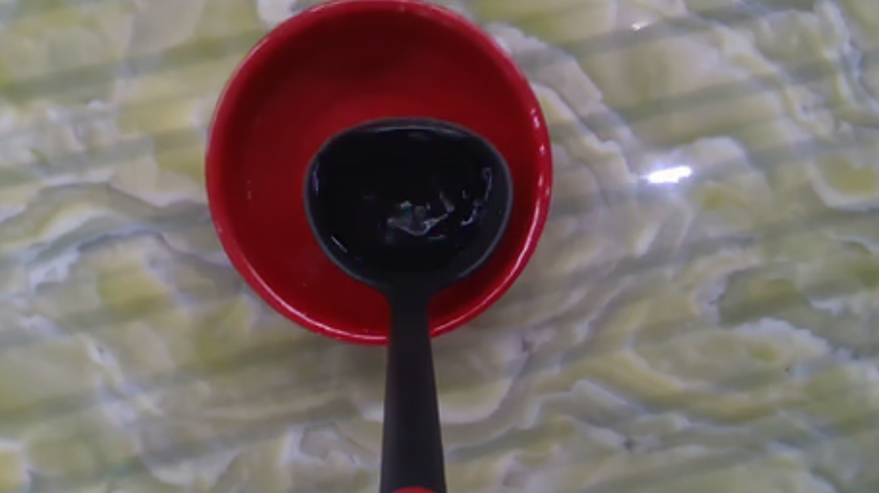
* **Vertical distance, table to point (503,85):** 4.8 centimetres
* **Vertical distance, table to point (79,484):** 0.0 centimetres
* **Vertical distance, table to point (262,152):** 2.7 centimetres
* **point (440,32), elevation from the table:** 4.6 centimetres
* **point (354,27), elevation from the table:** 4.1 centimetres
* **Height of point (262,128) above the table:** 2.9 centimetres
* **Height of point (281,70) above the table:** 3.7 centimetres
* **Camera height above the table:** 46.8 centimetres
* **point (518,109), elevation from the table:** 4.8 centimetres
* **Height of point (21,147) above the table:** 0.0 centimetres
